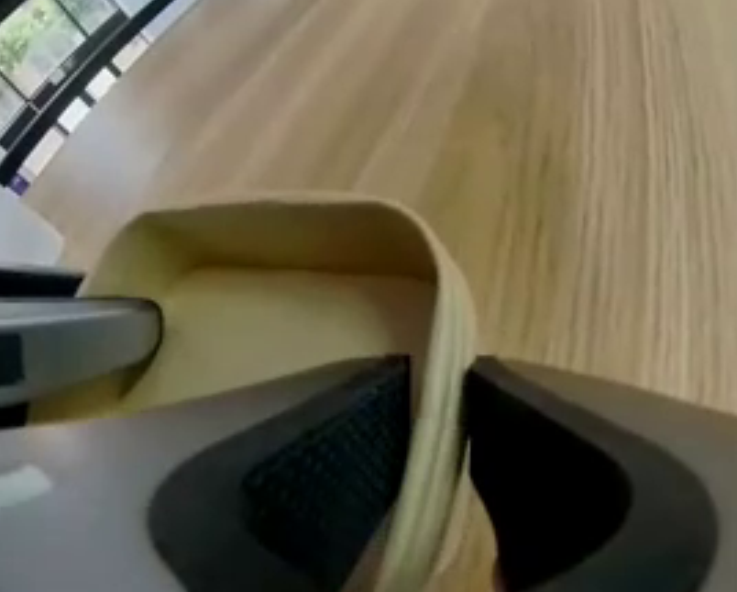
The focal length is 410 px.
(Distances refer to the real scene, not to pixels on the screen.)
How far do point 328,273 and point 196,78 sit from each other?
1.168 feet

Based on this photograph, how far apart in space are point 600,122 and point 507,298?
90mm

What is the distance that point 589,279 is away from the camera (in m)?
0.133

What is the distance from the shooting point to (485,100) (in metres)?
0.188

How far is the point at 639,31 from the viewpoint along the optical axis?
0.154 metres

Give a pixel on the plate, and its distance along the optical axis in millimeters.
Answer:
[251,334], 161 millimeters

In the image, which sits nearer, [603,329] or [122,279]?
[603,329]

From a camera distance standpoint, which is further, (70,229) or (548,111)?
(70,229)

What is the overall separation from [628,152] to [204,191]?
10.05 inches

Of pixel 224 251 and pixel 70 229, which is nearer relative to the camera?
pixel 224 251

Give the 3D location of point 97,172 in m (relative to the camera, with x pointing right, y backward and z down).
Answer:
(-0.288, -0.394, -0.110)

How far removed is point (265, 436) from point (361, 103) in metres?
0.207

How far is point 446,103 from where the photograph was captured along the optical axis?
0.200 meters

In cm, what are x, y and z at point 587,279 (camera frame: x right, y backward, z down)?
(7.5, -13.4, -0.2)

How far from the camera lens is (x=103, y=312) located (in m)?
0.158

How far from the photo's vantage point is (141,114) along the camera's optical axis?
1.348ft

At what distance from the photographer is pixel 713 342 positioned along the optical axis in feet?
0.341

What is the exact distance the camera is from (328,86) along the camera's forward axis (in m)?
0.259
